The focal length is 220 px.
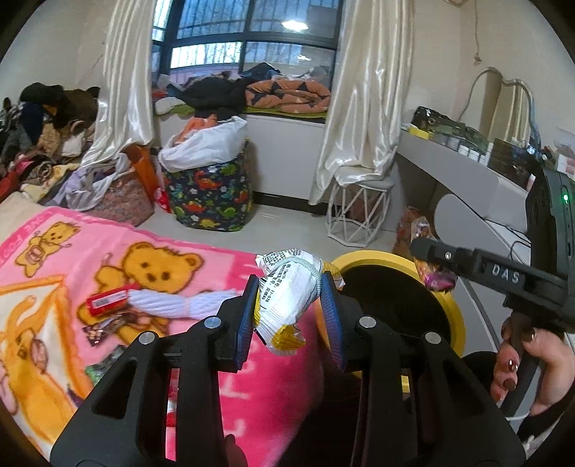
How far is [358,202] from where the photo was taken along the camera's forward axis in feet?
4.484

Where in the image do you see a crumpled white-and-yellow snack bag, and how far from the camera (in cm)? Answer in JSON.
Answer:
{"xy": [288, 300], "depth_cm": 9.3}

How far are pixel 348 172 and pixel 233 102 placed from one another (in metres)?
0.829

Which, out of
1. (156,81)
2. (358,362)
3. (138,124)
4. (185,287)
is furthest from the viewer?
(156,81)

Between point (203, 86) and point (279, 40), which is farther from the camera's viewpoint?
point (279, 40)

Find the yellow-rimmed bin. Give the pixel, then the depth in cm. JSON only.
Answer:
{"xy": [453, 309], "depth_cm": 29.5}

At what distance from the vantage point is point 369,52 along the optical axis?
84.3cm

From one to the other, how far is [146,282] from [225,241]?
0.938 m

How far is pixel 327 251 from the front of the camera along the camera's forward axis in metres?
1.276

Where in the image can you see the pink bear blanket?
(64,259)

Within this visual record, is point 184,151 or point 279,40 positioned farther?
point 279,40

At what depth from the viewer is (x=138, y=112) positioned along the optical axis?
45.38 inches

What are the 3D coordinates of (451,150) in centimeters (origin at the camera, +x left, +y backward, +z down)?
(-63.0, -63.8, -29.8)

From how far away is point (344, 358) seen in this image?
0.063 m

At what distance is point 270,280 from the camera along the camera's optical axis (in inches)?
4.20

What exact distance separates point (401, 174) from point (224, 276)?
1.367 metres

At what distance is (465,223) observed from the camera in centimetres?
55.3

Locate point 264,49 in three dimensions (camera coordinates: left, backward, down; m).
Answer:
(0.219, -1.598, -1.719)

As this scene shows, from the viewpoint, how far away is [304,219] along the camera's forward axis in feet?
5.023

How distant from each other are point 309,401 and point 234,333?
22.6 centimetres

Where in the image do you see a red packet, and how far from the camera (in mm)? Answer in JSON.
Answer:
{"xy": [107, 299], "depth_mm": 222}
